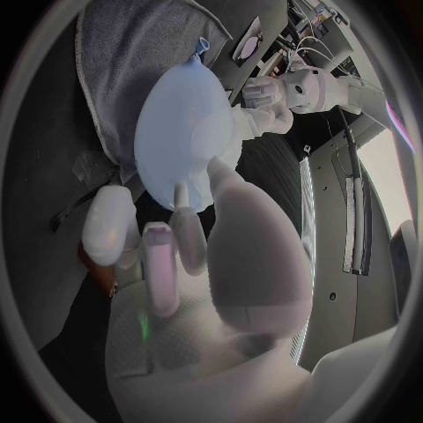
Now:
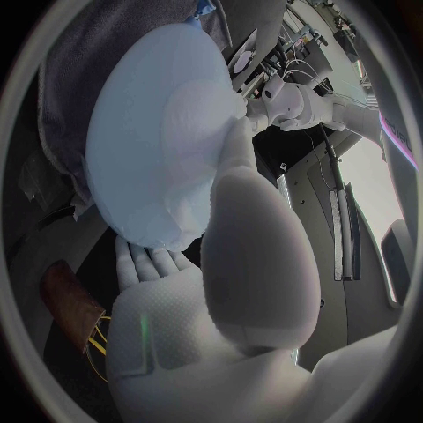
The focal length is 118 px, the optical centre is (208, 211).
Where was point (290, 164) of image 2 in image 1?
[314, 147]
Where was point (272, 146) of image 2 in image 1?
[295, 127]
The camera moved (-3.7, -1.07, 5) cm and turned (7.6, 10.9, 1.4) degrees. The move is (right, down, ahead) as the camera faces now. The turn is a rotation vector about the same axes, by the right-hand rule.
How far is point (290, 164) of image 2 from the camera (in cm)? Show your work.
In image 1: (314, 147)
Lens distortion: too large to triangulate
Depth ≈ 239.2 cm
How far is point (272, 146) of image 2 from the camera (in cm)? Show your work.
In image 1: (295, 127)
Lens distortion: too large to triangulate
Depth ≈ 232.4 cm
